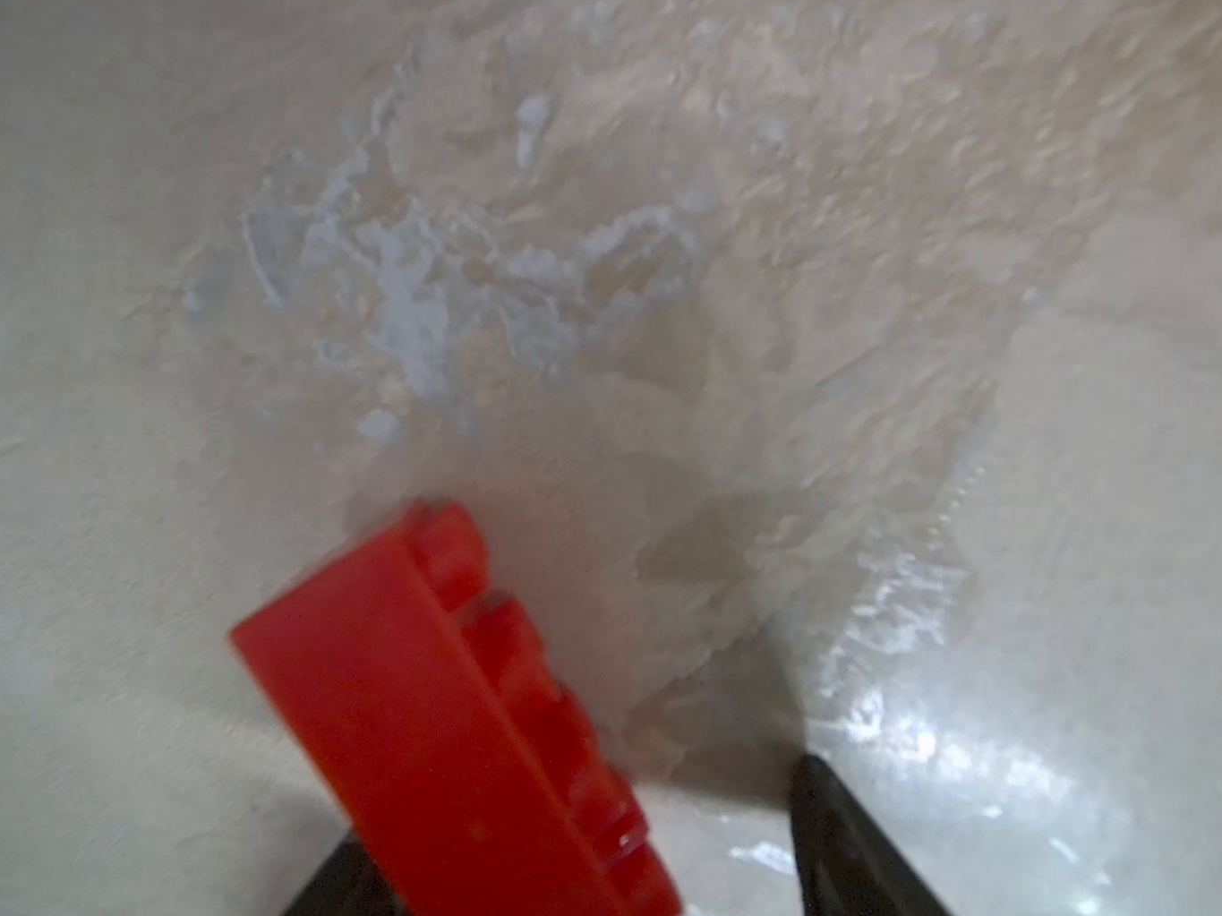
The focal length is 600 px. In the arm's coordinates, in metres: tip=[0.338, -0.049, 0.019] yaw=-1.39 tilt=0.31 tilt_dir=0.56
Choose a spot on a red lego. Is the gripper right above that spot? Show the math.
Red lego: pixel (453, 758)
Where the gripper would land: (604, 786)
Gap right in the image ≈ -0.013 m
Gap up in the image ≈ 0.025 m
Image right, in the arm's axes = (cos(yaw), sin(yaw)) = (cos(-1.39), sin(-1.39)) = (0.180, -0.984)
Image up, in the arm's axes = (-sin(yaw), cos(yaw)) = (0.984, 0.180)
Move = gap right × image right + gap up × image up = -0.013 × (0.180, -0.984) + 0.025 × (0.984, 0.180) = (0.022, 0.017) m
New position = tip + move = (0.338, -0.049) + (0.022, 0.017) = (0.360, -0.032) m
Length of the move = √(0.022² + 0.017²) = 0.028 m
Lined up (within 0.02 m)? 0.028 ≥ 0.02, so no
